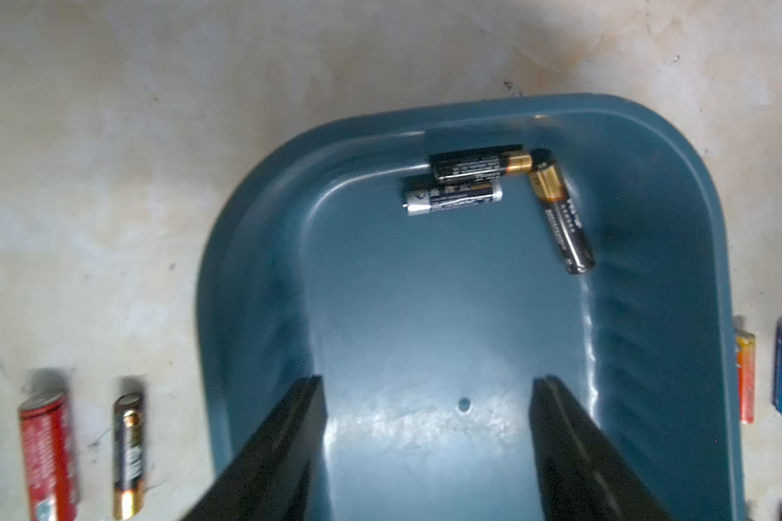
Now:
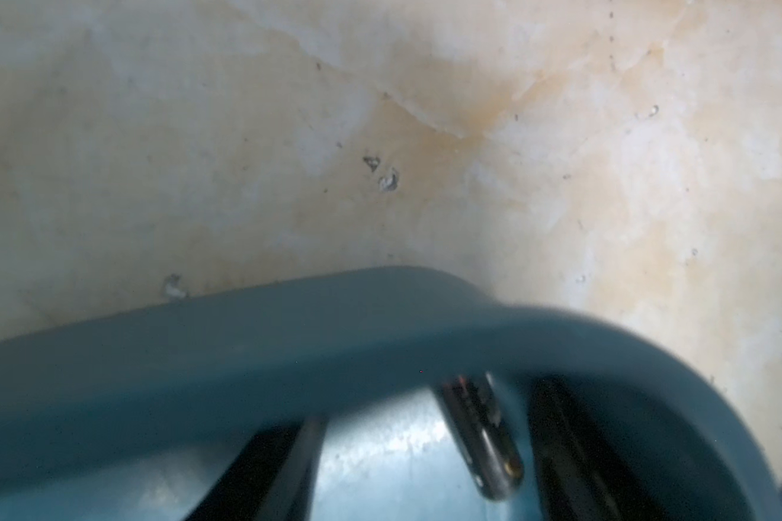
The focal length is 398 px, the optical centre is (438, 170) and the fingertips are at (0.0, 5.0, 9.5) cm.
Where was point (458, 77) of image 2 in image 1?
[555, 38]
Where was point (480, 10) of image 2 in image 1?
out of view
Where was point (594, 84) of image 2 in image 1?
[636, 42]
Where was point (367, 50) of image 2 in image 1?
[506, 23]
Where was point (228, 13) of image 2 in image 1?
[438, 5]
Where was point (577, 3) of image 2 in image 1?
out of view
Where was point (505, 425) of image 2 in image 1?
[587, 233]
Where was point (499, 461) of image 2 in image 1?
[581, 249]
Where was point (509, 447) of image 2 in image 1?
[590, 247]
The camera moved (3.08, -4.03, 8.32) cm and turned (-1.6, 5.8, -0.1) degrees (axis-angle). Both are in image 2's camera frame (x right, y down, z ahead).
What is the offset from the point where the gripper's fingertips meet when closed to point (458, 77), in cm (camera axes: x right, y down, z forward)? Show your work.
In image 1: (555, 38)
Lens distortion: small
Corrected for the turn = (555, 38) rotated by (1.6, -5.8, 0.1) degrees = (513, 29)
Disparity in x = 513 - 458 = 55 px
Pixels from centre = 513 - 438 = 75 px
Depth = (focal length * move right - pixels from centre * move ahead) / disparity = (398 * 3.08 - 75 * 8.32) / 55 = (1225.84 - 624) / 55 = 601.84 / 55 = 10.9 cm
Right of the camera: about 0.6 cm
Down from the camera: about -2.4 cm
Offset = (right, down, depth) - fingertips = (0.6, -2.4, 10.9) - (0.0, 5.0, 9.5) = (0.6, -7.4, 1.4) cm
If I closed now, would that point be between the fingertips? no
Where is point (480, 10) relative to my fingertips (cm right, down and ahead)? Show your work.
In image 1: out of view, so can't triangulate
Depth: about 10.8 cm
Right of the camera: about 1.1 cm
Down from the camera: about -4.1 cm
Offset = (right, down, depth) - fingertips = (1.1, -4.1, 10.8) - (0.0, 5.0, 9.5) = (1.1, -9.1, 1.3) cm
If I closed now, would that point be between the fingertips? no
